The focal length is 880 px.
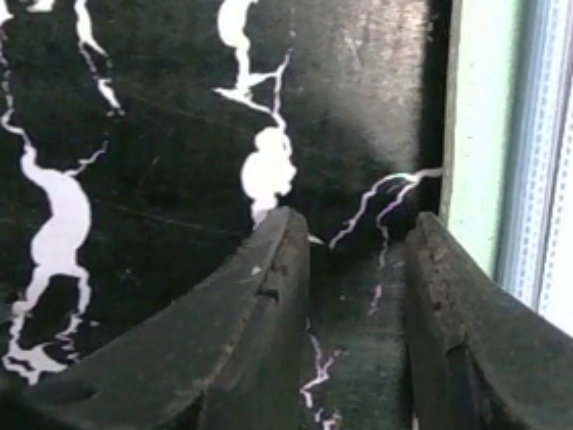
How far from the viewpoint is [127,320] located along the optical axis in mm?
155

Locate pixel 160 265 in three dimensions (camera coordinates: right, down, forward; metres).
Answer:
(-0.021, 0.008, 0.151)

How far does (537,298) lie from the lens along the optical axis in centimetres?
15.6

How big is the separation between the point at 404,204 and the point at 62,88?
0.197 feet

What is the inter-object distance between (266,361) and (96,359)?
0.02 meters

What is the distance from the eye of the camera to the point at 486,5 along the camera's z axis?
0.447 ft

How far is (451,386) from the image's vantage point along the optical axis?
0.08 m

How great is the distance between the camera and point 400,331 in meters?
0.17

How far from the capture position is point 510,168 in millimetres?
149

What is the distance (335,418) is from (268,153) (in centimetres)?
5.7

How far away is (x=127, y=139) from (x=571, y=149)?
7.2cm

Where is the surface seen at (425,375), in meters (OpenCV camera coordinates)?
(0.018, 0.020, 0.113)

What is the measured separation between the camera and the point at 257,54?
0.14 meters

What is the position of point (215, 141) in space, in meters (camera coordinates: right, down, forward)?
(-0.011, -0.012, 0.143)

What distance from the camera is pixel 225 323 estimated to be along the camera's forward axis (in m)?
0.10

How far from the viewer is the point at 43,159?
140 mm

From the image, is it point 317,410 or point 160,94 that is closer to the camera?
point 160,94

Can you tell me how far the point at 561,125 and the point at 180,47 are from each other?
0.206 ft
